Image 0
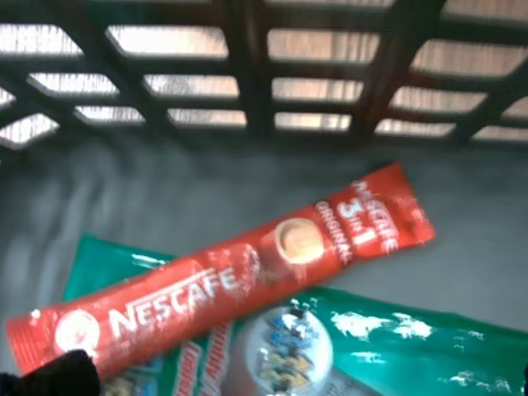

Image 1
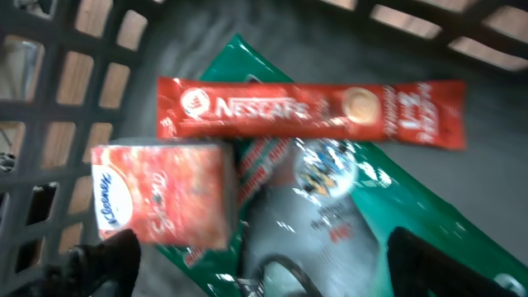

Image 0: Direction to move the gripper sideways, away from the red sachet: right.
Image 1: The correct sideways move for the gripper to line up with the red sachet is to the right.
